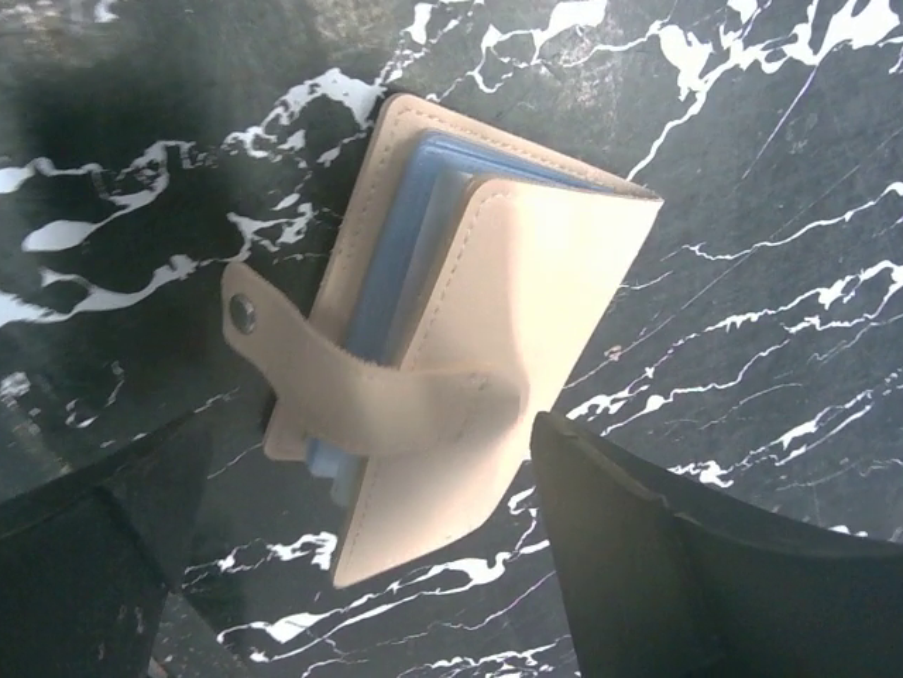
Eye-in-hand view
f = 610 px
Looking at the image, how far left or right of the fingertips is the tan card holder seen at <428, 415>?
right: 1.9 cm
